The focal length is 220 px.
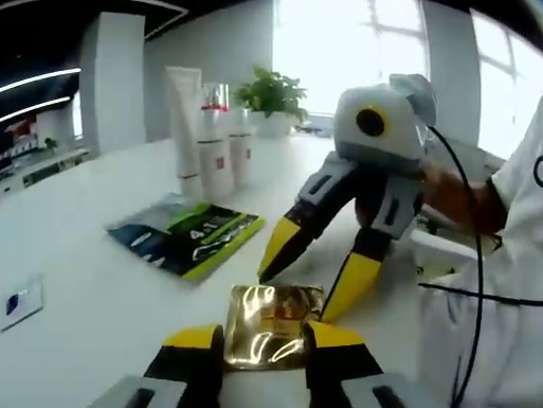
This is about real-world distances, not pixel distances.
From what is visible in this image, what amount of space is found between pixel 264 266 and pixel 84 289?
5.86 inches

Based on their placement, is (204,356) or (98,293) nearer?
(204,356)

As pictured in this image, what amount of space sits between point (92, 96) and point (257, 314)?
2947 mm

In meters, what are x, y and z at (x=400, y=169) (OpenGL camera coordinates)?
(0.103, 0.029, -0.156)

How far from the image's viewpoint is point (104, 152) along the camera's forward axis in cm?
204.7

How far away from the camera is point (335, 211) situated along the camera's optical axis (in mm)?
187

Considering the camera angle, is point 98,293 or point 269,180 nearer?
point 98,293

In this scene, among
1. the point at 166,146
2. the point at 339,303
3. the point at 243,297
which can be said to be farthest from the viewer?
the point at 166,146

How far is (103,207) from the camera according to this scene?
0.893ft

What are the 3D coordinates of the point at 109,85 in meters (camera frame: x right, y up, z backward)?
(-1.851, 1.452, -1.846)

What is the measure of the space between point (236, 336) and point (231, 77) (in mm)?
2846

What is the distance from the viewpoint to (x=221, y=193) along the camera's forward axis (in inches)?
11.43

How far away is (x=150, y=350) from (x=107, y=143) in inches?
111.23

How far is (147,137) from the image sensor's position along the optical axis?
3.188m

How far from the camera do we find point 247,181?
353mm

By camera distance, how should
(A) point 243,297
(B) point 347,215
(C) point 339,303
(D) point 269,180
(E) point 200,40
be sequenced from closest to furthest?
(C) point 339,303 → (A) point 243,297 → (B) point 347,215 → (D) point 269,180 → (E) point 200,40

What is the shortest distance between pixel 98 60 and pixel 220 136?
9.187ft

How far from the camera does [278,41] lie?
2.107m

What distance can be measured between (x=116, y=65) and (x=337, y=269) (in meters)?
3.050

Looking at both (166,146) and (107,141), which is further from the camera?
(107,141)

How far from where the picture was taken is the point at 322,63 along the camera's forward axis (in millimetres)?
2065

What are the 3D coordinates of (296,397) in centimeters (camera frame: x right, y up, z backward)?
(1.4, -9.1, -7.6)

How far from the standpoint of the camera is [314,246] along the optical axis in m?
0.198
